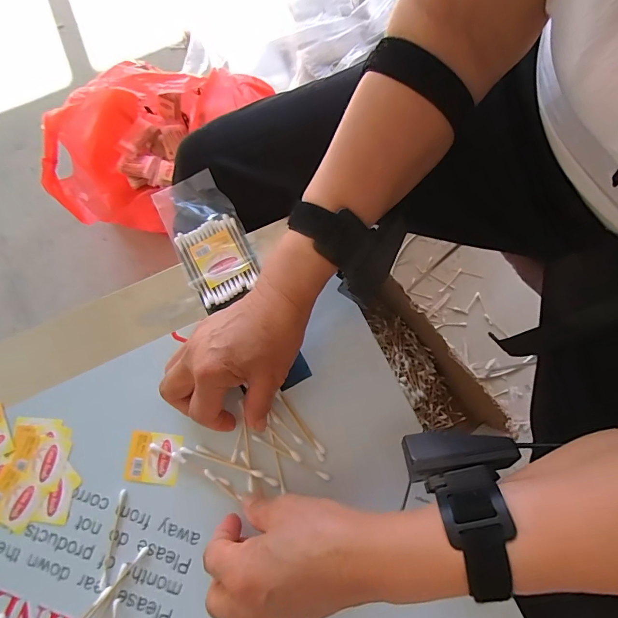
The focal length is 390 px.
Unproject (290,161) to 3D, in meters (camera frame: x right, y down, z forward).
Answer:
(-0.016, -0.131, 0.340)

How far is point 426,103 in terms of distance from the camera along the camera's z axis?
0.24 meters

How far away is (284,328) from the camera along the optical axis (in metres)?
0.27

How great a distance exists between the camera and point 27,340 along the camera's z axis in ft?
1.11

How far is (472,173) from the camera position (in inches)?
12.70

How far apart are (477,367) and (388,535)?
25.11 inches

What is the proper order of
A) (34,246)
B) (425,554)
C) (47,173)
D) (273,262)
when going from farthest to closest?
(34,246), (47,173), (273,262), (425,554)

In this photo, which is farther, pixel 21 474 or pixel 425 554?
pixel 21 474

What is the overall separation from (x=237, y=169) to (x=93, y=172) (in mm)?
553

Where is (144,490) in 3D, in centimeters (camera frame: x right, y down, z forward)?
(-13.5, 14.9, 31.5)

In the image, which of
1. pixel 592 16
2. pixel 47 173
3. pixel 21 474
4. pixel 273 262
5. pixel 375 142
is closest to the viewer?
pixel 592 16

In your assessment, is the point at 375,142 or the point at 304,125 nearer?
the point at 375,142

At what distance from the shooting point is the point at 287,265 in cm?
27.1

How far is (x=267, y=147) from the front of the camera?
0.34 meters

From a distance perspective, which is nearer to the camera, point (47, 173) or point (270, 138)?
point (270, 138)

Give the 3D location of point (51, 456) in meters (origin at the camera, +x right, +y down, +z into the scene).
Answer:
(-0.213, 0.122, 0.319)

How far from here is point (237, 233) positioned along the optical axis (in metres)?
0.36

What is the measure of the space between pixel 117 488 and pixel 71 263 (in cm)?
66.9

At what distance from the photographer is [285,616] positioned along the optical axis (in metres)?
0.24

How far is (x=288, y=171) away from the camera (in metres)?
0.34

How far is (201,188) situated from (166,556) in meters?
0.31

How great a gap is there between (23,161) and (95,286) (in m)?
0.37
